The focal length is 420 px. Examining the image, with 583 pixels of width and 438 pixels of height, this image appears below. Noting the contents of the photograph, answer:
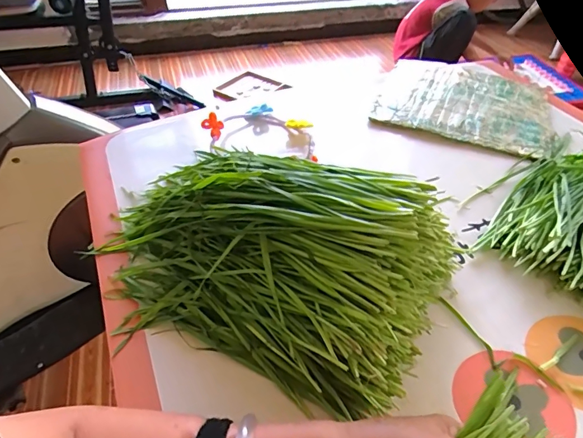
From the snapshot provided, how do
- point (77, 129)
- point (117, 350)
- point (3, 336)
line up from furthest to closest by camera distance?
point (3, 336), point (77, 129), point (117, 350)

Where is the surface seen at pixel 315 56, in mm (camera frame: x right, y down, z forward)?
(152, -1037, 2701)

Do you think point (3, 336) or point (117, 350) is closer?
point (117, 350)

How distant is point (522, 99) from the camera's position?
73.5cm

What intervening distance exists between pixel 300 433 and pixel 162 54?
108.98 inches

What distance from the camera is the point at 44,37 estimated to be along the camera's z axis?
2139 mm

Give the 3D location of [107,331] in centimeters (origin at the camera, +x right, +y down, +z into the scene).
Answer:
(-17.8, 10.9, 40.8)

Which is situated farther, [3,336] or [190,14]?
[190,14]

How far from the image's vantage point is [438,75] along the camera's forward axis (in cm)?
78.0

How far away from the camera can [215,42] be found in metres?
2.724

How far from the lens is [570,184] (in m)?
0.504

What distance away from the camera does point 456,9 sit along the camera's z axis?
2.141 meters

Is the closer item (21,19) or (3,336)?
(3,336)

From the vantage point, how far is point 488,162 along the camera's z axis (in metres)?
0.609

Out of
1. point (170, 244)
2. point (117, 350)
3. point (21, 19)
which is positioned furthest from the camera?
point (21, 19)

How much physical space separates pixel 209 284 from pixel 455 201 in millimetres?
335

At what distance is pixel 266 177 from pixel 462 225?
26.7 centimetres

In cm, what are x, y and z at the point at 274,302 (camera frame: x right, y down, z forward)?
(-1.5, 7.2, 36.4)

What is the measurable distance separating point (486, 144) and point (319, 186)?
0.400 meters

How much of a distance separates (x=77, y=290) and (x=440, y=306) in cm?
90.8

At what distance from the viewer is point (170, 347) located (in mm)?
397

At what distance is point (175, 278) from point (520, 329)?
348mm

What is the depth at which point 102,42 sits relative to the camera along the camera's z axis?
2004 mm
